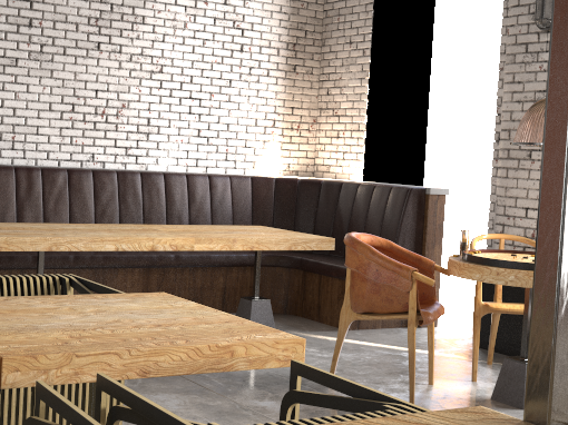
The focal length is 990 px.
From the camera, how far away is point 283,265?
836cm

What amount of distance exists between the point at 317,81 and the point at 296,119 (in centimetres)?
45

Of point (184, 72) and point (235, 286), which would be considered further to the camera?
point (184, 72)

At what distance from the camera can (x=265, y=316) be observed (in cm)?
740

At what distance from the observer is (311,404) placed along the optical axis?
286cm

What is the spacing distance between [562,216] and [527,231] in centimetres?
609

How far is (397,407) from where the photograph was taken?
8.34ft

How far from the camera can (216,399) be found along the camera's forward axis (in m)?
5.34

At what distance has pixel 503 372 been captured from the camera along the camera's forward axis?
5.75m

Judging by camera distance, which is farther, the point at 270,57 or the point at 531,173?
the point at 270,57

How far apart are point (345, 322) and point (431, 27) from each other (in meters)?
4.45

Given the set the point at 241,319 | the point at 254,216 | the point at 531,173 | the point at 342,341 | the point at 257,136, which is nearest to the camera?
the point at 241,319

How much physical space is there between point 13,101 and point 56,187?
2.82ft

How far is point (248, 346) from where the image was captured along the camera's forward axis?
3.06 metres

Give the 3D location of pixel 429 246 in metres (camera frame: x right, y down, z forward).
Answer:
(1.18, 0.27, 8.11)

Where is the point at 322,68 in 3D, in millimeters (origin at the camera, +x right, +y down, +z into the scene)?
(375, -1419, 9726)

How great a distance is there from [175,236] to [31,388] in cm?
273

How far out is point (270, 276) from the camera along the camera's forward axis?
27.5ft

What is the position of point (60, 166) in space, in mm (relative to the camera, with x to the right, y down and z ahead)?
(-1878, -389, 8209)

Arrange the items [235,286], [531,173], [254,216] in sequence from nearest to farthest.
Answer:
[531,173] < [235,286] < [254,216]

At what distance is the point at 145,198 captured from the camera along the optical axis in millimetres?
8237

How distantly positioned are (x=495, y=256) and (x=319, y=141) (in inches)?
166

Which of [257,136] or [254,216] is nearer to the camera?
[254,216]
